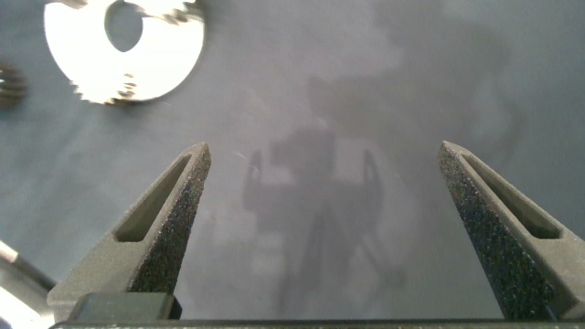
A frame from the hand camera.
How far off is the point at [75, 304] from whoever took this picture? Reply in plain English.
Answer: It's 6.2 cm away.
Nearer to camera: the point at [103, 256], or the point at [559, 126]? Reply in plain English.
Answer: I'd say the point at [103, 256].
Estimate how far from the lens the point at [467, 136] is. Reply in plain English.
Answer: I'd estimate 27.2 cm.
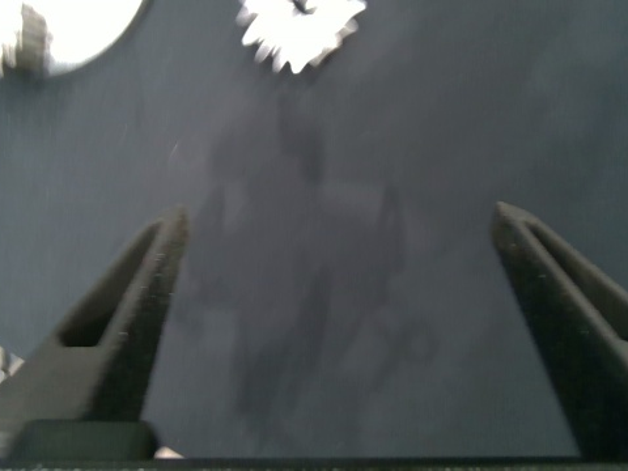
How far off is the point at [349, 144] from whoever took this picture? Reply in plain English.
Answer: It's 23.5 cm away.
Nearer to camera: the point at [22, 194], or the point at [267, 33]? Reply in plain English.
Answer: I'd say the point at [267, 33].
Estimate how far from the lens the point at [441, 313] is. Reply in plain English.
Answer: I'd estimate 26.2 cm.
